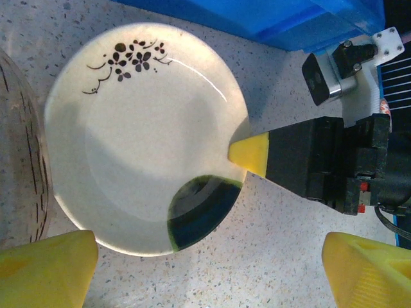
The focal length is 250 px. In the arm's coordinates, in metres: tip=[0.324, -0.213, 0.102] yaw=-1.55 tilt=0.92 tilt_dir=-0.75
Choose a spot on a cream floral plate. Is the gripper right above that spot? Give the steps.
Cream floral plate: pixel (141, 128)
Spot straight below the gripper: (120, 222)
Error right in the image ≈ 0.013 m
Error up in the image ≈ 0.062 m
Image right, in the arm's axes = (cos(yaw), sin(yaw)) = (cos(-1.55), sin(-1.55)) = (0.021, -1.000)
Image up, in the arm's axes = (-sin(yaw), cos(yaw)) = (1.000, 0.021)
Move = error right × image right + error up × image up = 0.013 × (0.021, -1.000) + 0.062 × (1.000, 0.021) = (0.062, -0.012) m
New position = tip + move = (0.324, -0.213) + (0.062, -0.012) = (0.386, -0.225) m
Length of the move = √(0.062² + (-0.012)²) = 0.063 m
Lined up (within 0.02 m)? 0.063 ≥ 0.02, so no
